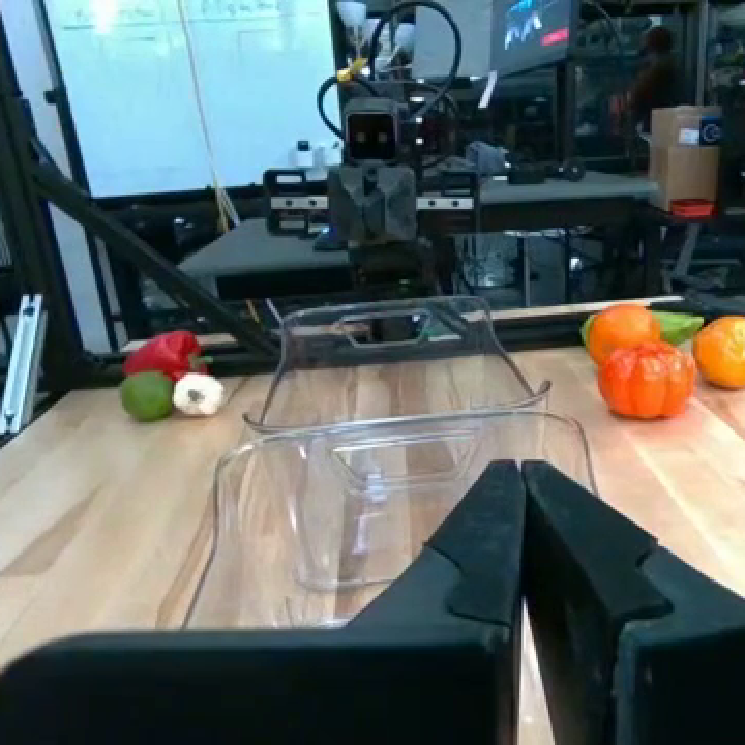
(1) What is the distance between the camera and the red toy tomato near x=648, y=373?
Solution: approx. 56.4 cm
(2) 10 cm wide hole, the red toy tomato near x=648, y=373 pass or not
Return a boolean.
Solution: true
